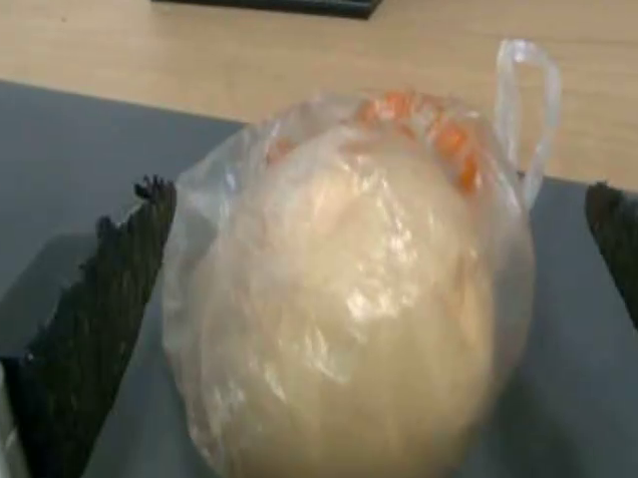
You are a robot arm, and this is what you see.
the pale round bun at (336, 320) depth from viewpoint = 10.7 cm
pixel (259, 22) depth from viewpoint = 36.7 cm
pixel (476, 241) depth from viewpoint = 12.1 cm
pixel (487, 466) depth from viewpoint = 12.3 cm
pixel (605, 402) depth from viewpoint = 13.0 cm
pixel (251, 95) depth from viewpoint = 28.0 cm
